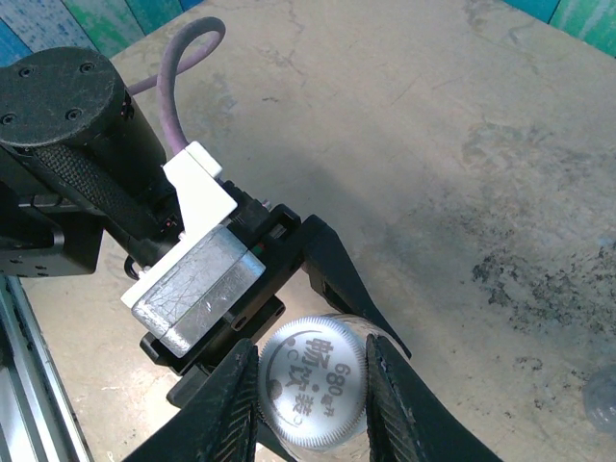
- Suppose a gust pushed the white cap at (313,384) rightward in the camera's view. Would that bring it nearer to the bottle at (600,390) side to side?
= yes
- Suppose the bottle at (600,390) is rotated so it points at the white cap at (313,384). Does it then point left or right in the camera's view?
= left
